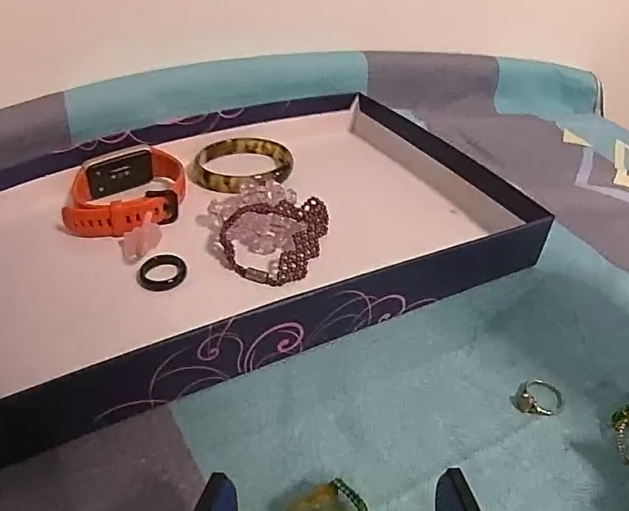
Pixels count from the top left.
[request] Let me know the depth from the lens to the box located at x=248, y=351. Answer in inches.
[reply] Somewhere near 7.0 in.
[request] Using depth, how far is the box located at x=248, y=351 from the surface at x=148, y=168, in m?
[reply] Around 0.162 m, point to point.
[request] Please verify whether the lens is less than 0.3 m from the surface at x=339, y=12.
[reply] No
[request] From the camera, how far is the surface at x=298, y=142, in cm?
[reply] 35.1 cm, roughly.
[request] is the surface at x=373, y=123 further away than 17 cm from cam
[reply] Yes
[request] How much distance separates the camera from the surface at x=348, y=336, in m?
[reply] It's about 0.204 m away.
